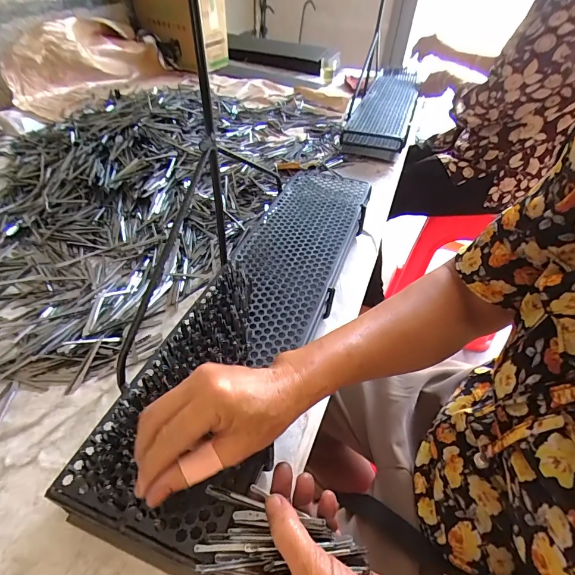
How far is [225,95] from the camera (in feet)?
3.86

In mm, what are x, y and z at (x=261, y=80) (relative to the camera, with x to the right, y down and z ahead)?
(-94, -754, 1293)

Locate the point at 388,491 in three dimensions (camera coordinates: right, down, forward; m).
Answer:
(0.108, 0.218, 0.380)

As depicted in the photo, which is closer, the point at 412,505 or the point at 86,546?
the point at 86,546

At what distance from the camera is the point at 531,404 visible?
236mm

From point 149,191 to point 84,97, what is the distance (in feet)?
2.19

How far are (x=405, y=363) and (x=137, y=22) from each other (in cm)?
176.5

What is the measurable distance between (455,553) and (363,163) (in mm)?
777

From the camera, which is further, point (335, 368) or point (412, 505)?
point (412, 505)

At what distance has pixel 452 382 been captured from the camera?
0.45 meters

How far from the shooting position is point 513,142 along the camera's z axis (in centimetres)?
85.9

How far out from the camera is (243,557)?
0.24 m

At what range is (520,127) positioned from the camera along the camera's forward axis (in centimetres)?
84.5

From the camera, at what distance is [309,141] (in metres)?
0.95

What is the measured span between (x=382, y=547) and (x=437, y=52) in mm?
1421

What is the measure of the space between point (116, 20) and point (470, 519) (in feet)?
5.16

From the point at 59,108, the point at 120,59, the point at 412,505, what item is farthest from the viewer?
the point at 120,59

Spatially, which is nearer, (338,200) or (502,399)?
(502,399)

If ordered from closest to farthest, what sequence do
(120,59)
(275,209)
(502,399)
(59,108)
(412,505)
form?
1. (502,399)
2. (412,505)
3. (275,209)
4. (59,108)
5. (120,59)

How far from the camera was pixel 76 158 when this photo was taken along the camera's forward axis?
2.206ft

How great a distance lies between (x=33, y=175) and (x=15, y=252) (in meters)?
0.21

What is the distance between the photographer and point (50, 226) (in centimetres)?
60.6

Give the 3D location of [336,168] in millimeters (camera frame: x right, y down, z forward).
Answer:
(117, -285, 853)
